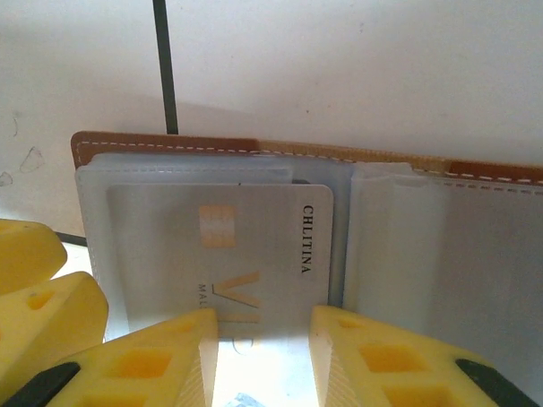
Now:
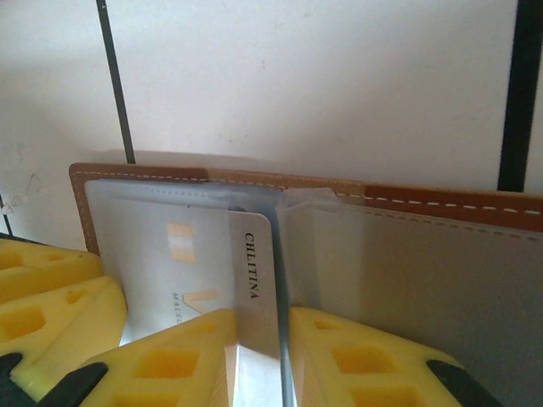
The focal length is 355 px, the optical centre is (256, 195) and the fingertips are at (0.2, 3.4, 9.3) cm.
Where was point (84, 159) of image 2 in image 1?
[99, 127]
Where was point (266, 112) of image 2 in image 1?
[358, 81]
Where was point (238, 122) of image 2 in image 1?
[321, 91]
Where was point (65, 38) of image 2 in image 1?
out of view
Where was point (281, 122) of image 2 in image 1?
[375, 92]
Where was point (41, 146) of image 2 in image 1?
[48, 114]
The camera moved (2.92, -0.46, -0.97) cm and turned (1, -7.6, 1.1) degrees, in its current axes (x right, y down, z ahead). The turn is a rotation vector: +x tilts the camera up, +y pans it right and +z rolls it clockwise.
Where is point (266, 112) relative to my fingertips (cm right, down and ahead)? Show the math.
Match in image 1: (358, 81)
Lens distortion: small
Without the rotation = (358, 81) rotated by (-1, 7.6, -1.1) degrees = (408, 80)
Disparity in x = 408 - 266 = 142 px
Pixels from centre = 408 - 256 = 152 px
Depth = (focal length · move right - pixels from centre · move ahead) / disparity = (355 · 2.92 - 152 · (-0.97)) / 142 = (1036.6 - (-147.44)) / 142 = 1184.04 / 142 = 8.3 cm
Right of the camera = (x - centre x) · depth / focal length = (266 - 256) · 8.3 / 355 = 0.2 cm
Down from the camera = (y - centre y) · depth / focal length = (112 - 195) · 8.3 / 355 = -1.9 cm
Offset = (right, down, depth) - fingertips = (0.2, -1.9, 8.3) - (0.2, 3.4, 9.3) = (0.0, -5.3, -1.0) cm
Between the fingers? no
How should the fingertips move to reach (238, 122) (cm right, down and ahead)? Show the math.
Match in image 1: (321, 91)
Lens distortion: small
Without the rotation = (321, 91) rotated by (-1, 7.6, -1.1) degrees = (369, 93)
Disparity in x = 369 - 238 = 131 px
Pixels from centre = 369 - 256 = 113 px
Depth = (focal length · move right - pixels from centre · move ahead) / disparity = (355 · 2.92 - 113 · (-0.97)) / 131 = (1036.6 - (-109.61)) / 131 = 1146.21 / 131 = 8.7 cm
Right of the camera = (x - centre x) · depth / focal length = (238 - 256) · 8.7 / 355 = -0.4 cm
Down from the camera = (y - centre y) · depth / focal length = (122 - 195) · 8.7 / 355 = -1.8 cm
Offset = (right, down, depth) - fingertips = (-0.4, -1.8, 8.7) - (0.2, 3.4, 9.3) = (-0.6, -5.2, -0.6) cm
Between the fingers? no
